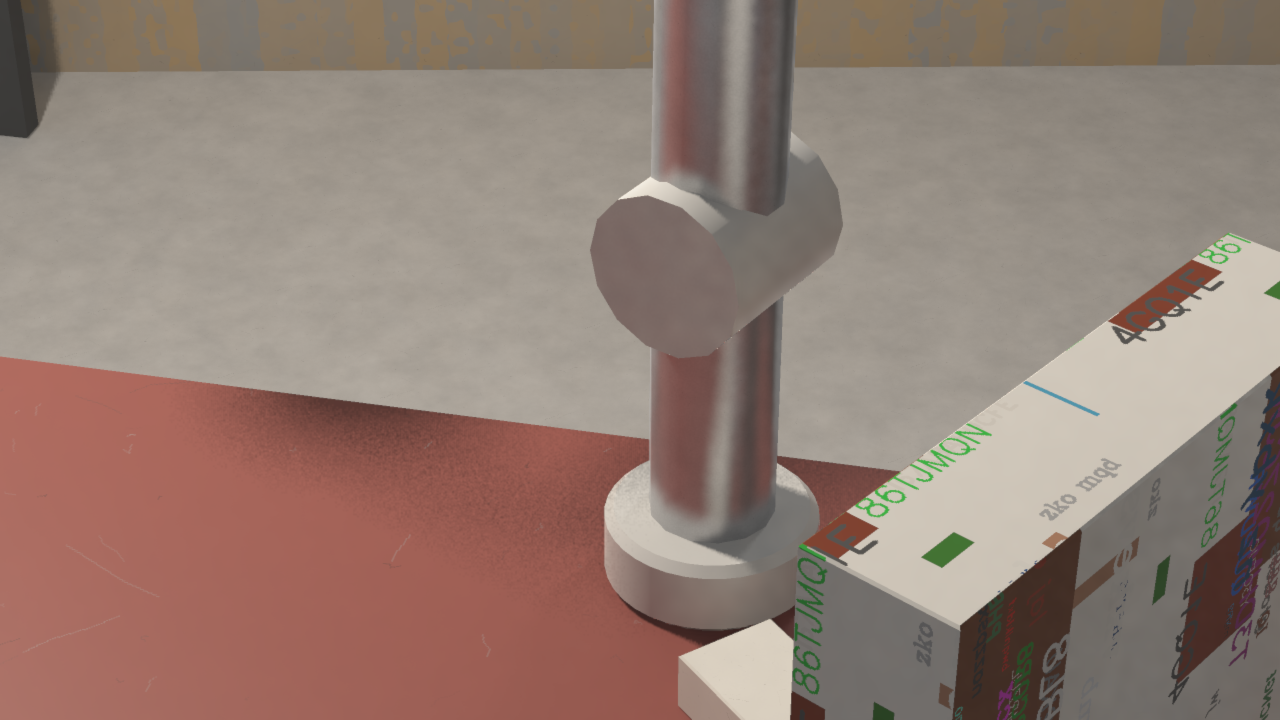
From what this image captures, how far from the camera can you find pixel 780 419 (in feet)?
9.40

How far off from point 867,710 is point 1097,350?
5.26 inches

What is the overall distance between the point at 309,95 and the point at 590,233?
0.55 metres

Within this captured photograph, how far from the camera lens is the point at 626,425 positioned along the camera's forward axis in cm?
285.4

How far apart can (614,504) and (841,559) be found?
0.46m

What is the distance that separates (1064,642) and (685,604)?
0.41m

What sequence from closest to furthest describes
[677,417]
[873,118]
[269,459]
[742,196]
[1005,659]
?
1. [1005,659]
2. [742,196]
3. [677,417]
4. [269,459]
5. [873,118]

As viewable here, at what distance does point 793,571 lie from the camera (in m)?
1.07

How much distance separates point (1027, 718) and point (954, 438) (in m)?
0.08

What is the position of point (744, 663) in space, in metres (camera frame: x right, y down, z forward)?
(0.042, 0.122, 1.018)

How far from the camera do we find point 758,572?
1.06m

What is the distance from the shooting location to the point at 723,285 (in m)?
0.98

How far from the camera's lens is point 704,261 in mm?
977

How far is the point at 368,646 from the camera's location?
106.9cm

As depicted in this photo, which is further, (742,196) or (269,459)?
(269,459)

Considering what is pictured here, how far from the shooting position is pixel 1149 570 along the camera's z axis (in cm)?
68.9

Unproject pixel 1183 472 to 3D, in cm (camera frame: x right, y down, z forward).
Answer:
(14.6, 3.0, 68.2)

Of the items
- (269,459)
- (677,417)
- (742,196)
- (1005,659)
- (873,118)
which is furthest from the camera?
(873,118)

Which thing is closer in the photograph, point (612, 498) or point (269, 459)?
point (612, 498)

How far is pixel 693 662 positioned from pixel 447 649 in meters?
0.11

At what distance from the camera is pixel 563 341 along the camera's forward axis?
299.9 cm

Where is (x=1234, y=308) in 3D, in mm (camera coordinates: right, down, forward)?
(172, -15, 733)

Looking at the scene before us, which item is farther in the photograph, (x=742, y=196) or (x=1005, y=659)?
(x=742, y=196)
